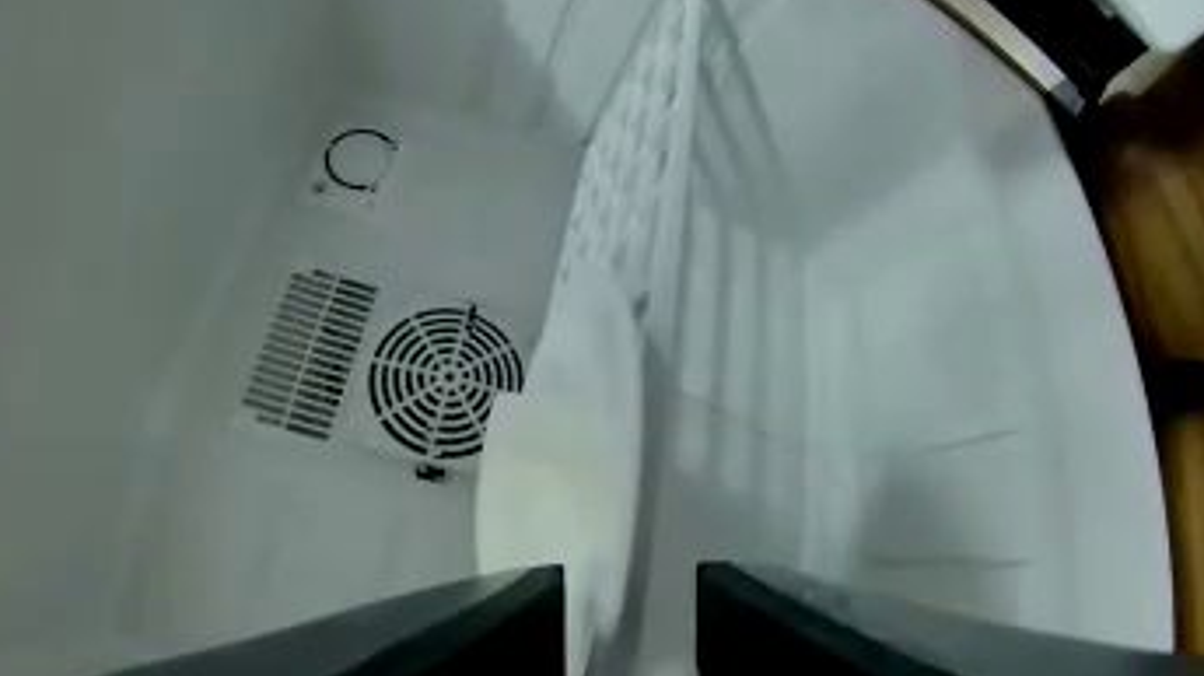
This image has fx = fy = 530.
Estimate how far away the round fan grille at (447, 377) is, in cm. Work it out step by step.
Physical size ≈ 8.4 cm
Edges: (385, 431), (502, 331)
Size in the image = √((502 - 385)² + (431 - 331)²) = 154 px
Depth = focal length × physical size / size in the image = 530 × 8.4 / 154 = 28.9 cm
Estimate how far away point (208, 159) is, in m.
0.209
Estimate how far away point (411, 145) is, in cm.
31.5
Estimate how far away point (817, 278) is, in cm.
40.8
